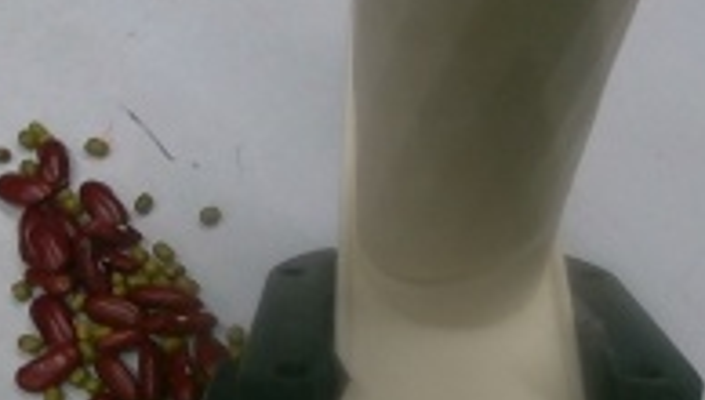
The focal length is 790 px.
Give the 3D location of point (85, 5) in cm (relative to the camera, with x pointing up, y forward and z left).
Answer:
(5.8, 24.6, 8.0)

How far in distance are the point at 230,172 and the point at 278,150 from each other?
0.015m

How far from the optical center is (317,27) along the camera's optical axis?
9.86 inches

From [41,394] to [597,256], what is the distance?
14.3 centimetres

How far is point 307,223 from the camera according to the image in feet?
0.679

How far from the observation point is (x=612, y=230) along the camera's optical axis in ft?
0.707

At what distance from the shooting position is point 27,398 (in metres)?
0.172

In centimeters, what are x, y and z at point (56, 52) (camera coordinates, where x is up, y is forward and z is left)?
(4.2, 23.4, 8.5)

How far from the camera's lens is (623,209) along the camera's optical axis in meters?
0.220

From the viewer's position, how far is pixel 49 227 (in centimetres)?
19.5

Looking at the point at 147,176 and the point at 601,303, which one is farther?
the point at 147,176

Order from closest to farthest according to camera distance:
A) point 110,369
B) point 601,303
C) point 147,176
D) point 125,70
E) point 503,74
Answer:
point 503,74
point 601,303
point 110,369
point 147,176
point 125,70

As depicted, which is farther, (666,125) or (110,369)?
(666,125)

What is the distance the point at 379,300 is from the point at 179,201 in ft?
0.407

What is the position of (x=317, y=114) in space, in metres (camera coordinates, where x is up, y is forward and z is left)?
(0.024, 0.229, 0.010)

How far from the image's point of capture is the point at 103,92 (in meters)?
0.226

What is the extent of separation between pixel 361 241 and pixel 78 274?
0.371ft

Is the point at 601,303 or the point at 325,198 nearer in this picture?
the point at 601,303

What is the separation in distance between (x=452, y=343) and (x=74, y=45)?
0.604 feet

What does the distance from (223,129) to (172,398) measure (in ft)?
0.265

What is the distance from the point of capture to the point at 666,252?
0.213 metres

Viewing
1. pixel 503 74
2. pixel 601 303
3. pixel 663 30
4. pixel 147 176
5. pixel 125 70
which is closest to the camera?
pixel 503 74

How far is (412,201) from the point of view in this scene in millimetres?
87
